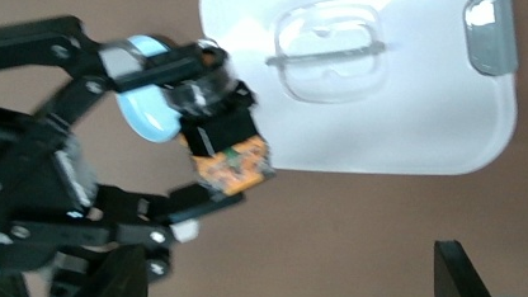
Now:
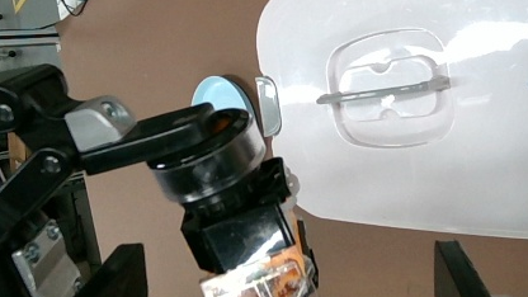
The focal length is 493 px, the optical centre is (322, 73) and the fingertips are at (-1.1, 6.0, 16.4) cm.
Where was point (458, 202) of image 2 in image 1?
[389, 147]
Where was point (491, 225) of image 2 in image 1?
[413, 165]
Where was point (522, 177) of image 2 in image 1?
[440, 124]
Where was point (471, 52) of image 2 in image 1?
[404, 22]
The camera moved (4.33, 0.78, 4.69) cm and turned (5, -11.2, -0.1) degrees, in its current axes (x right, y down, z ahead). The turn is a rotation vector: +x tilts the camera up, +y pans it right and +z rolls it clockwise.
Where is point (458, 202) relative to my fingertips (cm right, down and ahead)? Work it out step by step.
Same point in image 1: (389, 147)
Lens distortion: small
Without the rotation = (389, 147) rotated by (-5, 11.2, 0.1) degrees = (493, 197)
Parallax in x = 493 - 458 = 35 px
Pixels from centre = 493 - 322 = 171 px
Depth = (focal length × move right - pixels from centre × move ahead) / parallax = (493 × 4.33 - 171 × 4.69) / 35 = (2134.69 - 801.99) / 35 = 1332.7 / 35 = 38.1 cm
Right of the camera = (x - centre x) × depth / focal length = (458 - 322) × 38.1 / 493 = 10.5 cm
Down from the camera = (y - centre y) × depth / focal length = (202 - 73) × 38.1 / 493 = 10.0 cm
Offset = (right, down, depth) - fingertips = (10.5, 10.0, 38.1) - (-1.1, 6.0, 16.4) = (11.6, 4.0, 21.7) cm
If I closed now, would that point be between the fingertips? no
